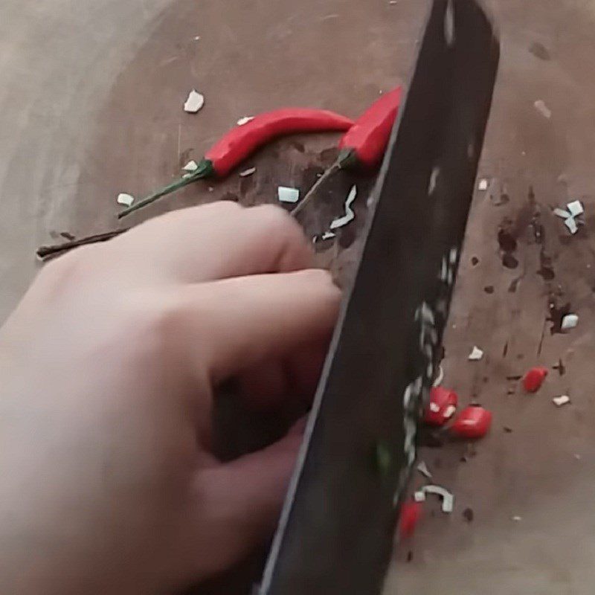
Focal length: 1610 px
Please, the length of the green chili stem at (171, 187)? 3.6 cm
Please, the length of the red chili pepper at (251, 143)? 8.3 cm
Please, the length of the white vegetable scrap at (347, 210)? 1.5 cm
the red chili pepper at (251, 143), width 0.9 cm
